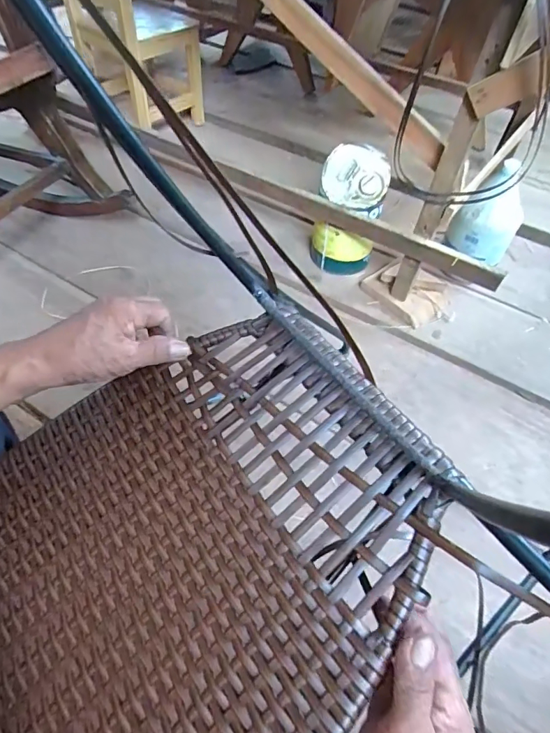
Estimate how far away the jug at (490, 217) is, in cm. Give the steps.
Opposite edges: (519, 161), (466, 255)
Actual size: about 26.6 cm
Size in the image = sqrt((519 - 466)^2 + (255 - 161)^2) = 108 px
Focal length: about 460 px
Distance = focal length * actual size / size in the image = 460 * 26.6 / 108 = 113.3 cm
